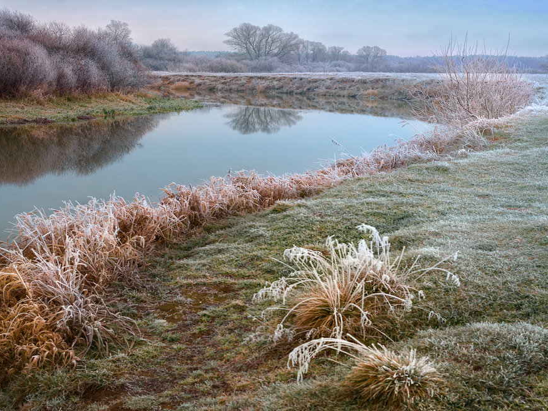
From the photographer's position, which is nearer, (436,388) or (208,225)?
(436,388)

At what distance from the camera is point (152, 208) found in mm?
5819

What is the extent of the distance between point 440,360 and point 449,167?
19.1 feet

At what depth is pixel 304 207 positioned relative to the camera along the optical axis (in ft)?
19.6

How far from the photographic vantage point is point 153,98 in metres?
23.4

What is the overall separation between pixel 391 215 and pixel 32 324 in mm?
3727

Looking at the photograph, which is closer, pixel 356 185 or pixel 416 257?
pixel 416 257

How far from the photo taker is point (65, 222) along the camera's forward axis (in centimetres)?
501

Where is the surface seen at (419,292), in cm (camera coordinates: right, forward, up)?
(93, 299, -56)

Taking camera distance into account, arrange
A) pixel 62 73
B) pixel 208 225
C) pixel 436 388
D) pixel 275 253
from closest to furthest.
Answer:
pixel 436 388
pixel 275 253
pixel 208 225
pixel 62 73

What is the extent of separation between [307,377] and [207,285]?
6.30ft

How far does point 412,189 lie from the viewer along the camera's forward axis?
252 inches

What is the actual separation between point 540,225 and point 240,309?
8.76ft

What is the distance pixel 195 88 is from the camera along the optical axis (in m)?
35.9

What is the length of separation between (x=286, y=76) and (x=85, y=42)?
57.8 feet

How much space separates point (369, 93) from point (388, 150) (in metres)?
21.1

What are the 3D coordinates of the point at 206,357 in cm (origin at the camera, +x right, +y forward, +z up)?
(-45, 311, -102)

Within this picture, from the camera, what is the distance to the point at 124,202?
5698 mm

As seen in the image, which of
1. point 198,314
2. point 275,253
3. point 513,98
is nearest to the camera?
point 198,314

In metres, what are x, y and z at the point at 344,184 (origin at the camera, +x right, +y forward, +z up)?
(1.10, 7.32, 0.33)

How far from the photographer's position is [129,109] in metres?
19.4

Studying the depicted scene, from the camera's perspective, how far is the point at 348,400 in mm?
2160

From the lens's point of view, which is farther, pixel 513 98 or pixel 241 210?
pixel 513 98
